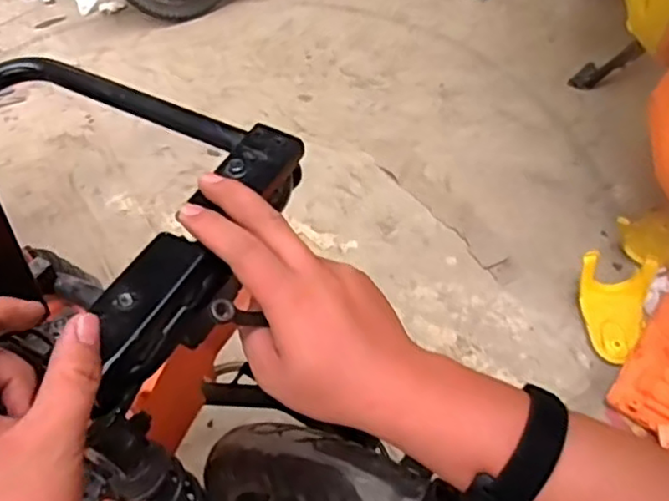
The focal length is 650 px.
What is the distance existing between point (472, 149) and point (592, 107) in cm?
34.7

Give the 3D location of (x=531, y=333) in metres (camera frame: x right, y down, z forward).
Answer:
(0.329, 0.139, 1.114)

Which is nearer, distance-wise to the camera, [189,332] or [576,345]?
[189,332]

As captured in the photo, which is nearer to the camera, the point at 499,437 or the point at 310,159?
the point at 499,437

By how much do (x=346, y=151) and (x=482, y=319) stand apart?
49.8cm

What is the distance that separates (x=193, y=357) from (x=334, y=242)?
0.60 metres

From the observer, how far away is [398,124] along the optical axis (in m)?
1.50

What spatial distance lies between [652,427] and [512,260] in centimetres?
36.5

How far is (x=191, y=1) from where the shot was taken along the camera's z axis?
1879mm

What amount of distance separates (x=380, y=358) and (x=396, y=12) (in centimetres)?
171.6

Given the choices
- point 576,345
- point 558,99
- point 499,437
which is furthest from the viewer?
point 558,99

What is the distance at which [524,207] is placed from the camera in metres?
1.32

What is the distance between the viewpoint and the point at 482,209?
1312 mm

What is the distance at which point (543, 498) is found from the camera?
1.098 feet

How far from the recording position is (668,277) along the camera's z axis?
116.2 centimetres

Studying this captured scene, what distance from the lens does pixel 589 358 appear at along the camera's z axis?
1075mm

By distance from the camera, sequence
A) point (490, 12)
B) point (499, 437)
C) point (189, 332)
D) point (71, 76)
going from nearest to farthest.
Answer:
1. point (499, 437)
2. point (189, 332)
3. point (71, 76)
4. point (490, 12)

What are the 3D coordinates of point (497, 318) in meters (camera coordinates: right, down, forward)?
(0.278, 0.116, 1.132)

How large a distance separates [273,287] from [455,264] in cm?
90.0

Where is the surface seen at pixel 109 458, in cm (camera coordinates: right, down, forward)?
(-13.8, 12.8, 39.6)

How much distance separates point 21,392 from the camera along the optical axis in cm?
29.9

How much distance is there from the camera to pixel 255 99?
1.58 metres

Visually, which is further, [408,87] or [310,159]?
[408,87]
